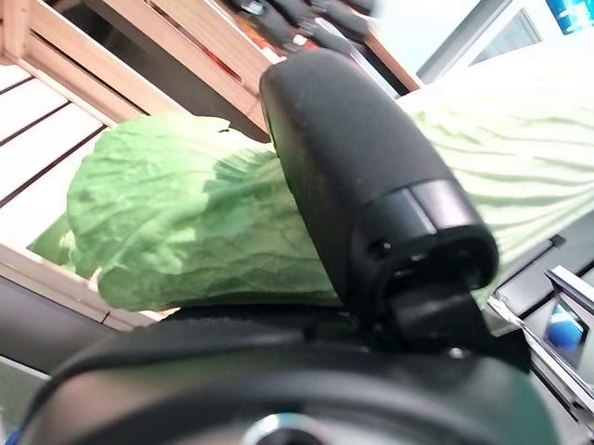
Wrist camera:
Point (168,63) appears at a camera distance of 12.2in.
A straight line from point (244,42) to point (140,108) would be 5.5in long.
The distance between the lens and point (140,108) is 12.6in.
